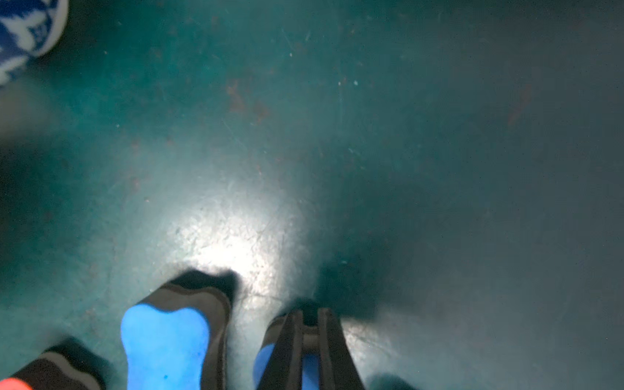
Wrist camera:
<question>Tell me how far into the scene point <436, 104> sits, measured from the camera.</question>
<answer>4.0 in</answer>
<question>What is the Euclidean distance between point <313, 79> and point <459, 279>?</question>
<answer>4.0 in</answer>
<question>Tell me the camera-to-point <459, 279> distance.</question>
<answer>4.3 in</answer>
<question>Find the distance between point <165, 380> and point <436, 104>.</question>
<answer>5.8 in</answer>
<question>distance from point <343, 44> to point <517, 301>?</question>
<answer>4.9 in</answer>
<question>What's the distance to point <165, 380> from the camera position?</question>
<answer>3.7 in</answer>
